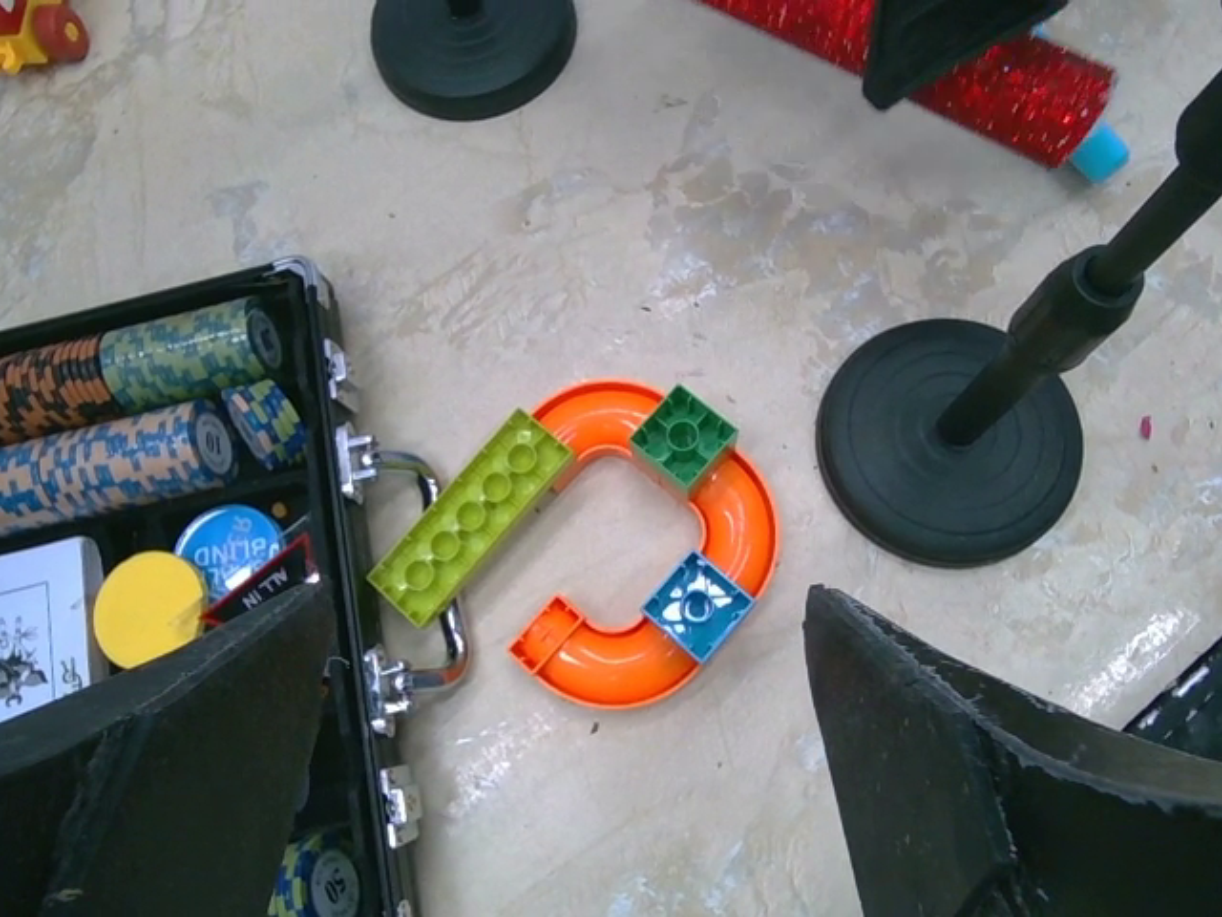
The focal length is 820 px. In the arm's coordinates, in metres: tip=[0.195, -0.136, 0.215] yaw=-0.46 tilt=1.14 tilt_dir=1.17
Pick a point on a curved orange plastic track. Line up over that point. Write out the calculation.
Curved orange plastic track: at (613, 667)
Going straight down, the gripper lands at: (641, 665)
Gap right in the image ≈ -0.011 m
Gap up in the image ≈ -0.001 m
Image right, in the arm's axes = (cos(yaw), sin(yaw)) = (cos(-0.46), sin(-0.46)) = (0.896, -0.444)
Image up, in the arm's axes = (-sin(yaw), cos(yaw)) = (0.444, 0.896)
Move = gap right × image right + gap up × image up = -0.011 × (0.896, -0.444) + (-0.001) × (0.444, 0.896) = (-0.010, 0.004) m
New position = tip + move = (0.195, -0.136) + (-0.010, 0.004) = (0.185, -0.132) m
Distance to move = √((-0.010)² + 0.004²) = 0.011 m
Already lined up (within 0.02 m)? 0.011 < 0.02, so yes
